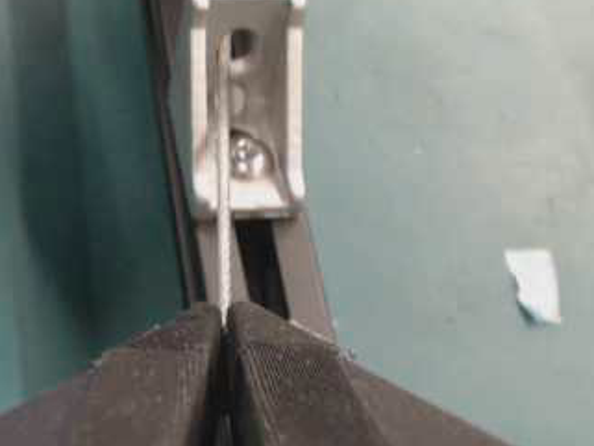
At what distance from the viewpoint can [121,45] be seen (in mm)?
265

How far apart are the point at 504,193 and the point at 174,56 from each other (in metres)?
0.091

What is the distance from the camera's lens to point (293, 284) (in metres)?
0.191

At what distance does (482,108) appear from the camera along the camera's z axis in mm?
277

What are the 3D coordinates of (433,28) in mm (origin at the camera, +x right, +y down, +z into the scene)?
(33, -46, 290)

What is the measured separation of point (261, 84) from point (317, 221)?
0.051 m

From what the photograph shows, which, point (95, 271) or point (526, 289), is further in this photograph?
point (526, 289)

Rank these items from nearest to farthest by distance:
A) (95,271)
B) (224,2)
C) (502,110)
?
1. (224,2)
2. (95,271)
3. (502,110)

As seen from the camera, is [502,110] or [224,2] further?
[502,110]

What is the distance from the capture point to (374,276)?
0.242 metres

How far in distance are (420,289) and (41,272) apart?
0.077 meters

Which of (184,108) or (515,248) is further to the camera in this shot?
(515,248)

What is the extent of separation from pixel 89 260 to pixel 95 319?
1.4cm

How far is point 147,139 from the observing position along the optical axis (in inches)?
9.82

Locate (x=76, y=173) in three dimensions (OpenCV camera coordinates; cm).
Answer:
(-4.5, -1.0, 24.0)

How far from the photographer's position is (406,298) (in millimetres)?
240

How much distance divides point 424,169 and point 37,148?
0.275 ft

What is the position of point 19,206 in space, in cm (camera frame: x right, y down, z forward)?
(-5.5, -0.3, 23.2)

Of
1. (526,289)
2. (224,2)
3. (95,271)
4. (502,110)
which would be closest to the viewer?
(224,2)

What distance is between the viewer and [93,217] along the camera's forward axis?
0.234 metres

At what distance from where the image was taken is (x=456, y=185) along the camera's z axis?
26.1 cm

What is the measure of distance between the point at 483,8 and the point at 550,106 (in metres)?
0.033

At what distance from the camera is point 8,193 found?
233 mm
